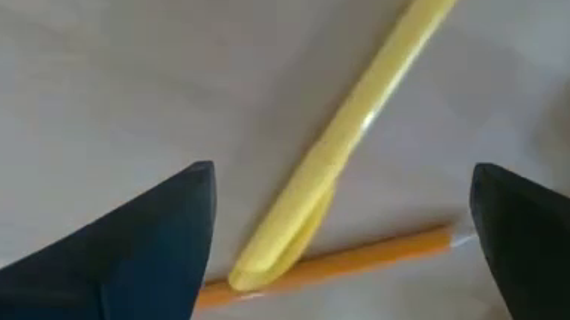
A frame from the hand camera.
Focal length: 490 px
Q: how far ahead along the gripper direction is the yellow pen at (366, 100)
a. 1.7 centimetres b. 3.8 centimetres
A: b
